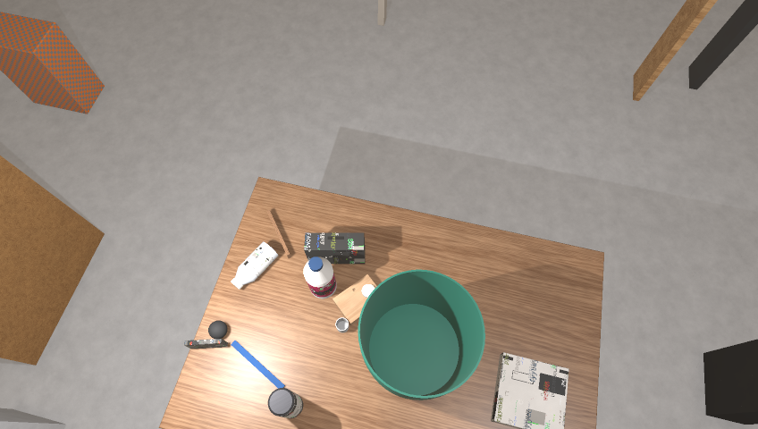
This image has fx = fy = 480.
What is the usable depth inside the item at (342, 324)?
0.027 metres
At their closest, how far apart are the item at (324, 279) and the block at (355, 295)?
0.014 metres
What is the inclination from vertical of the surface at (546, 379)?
90 deg
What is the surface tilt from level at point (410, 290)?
85 deg
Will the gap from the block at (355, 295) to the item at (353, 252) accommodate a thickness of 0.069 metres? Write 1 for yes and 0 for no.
0
